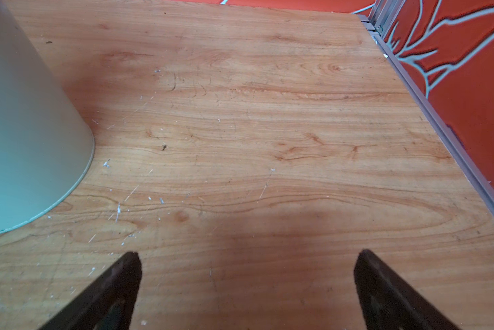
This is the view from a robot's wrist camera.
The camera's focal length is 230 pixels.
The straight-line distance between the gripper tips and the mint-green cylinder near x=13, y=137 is 0.144 m.
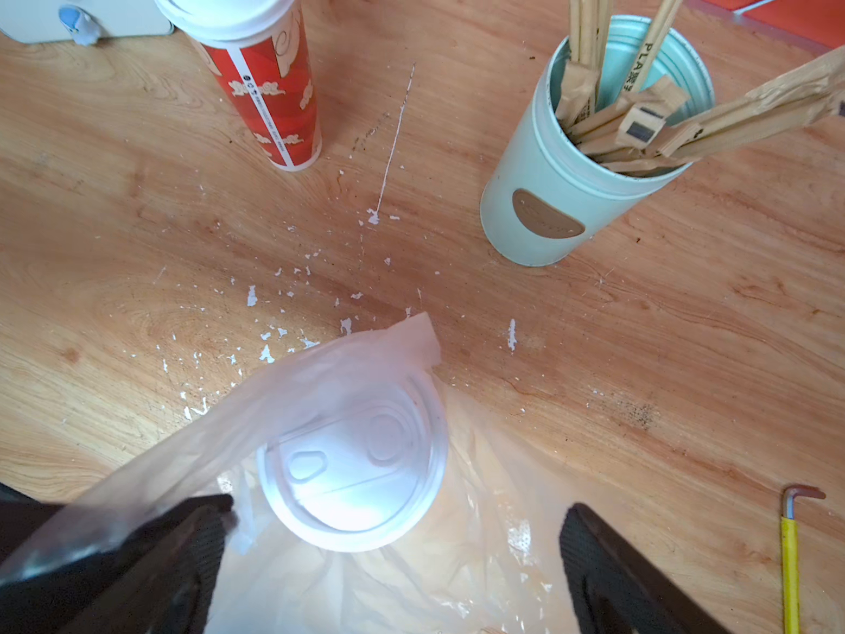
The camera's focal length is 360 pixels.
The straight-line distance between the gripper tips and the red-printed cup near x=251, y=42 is 0.260 m.
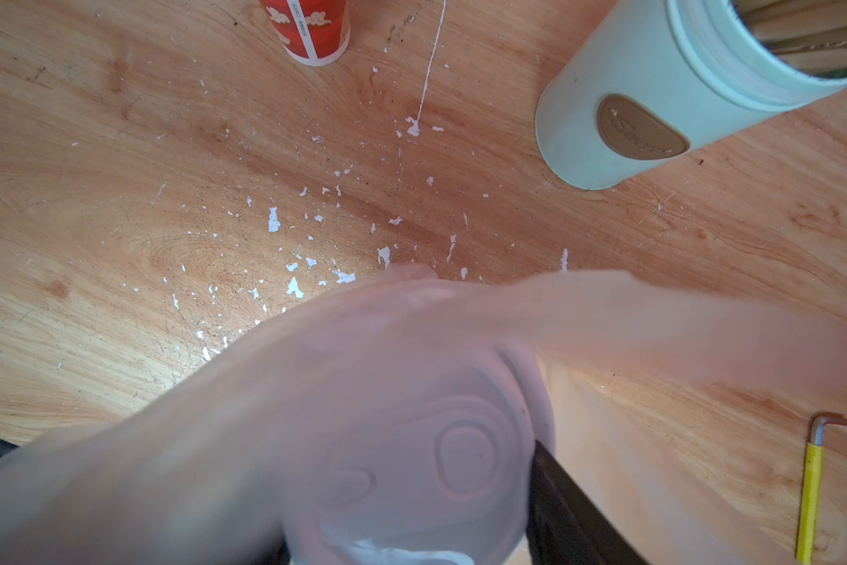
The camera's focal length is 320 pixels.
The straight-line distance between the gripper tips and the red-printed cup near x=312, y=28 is 0.268 m.
